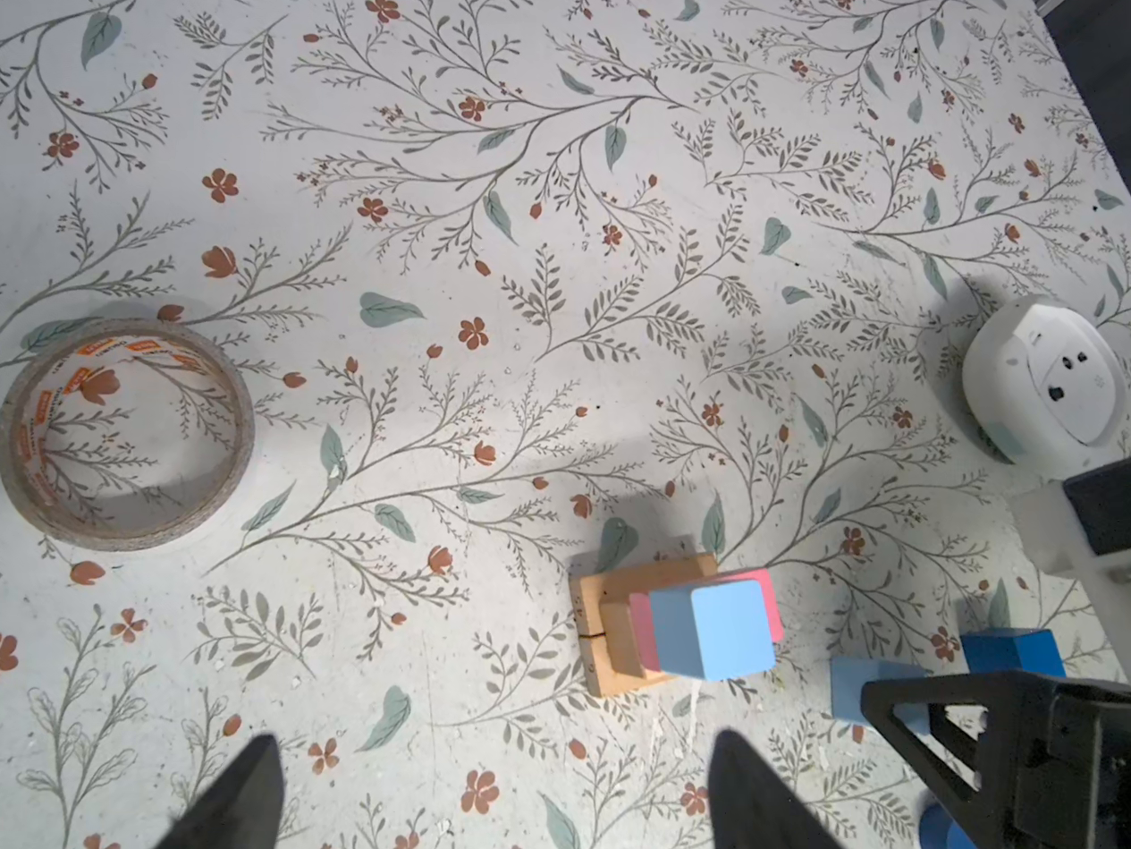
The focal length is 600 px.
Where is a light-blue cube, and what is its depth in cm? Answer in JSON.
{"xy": [711, 622], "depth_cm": 21.2}
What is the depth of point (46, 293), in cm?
26.7
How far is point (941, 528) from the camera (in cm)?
36.6
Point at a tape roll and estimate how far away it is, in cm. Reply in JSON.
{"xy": [127, 413], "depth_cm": 26.3}
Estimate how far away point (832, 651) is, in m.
0.33
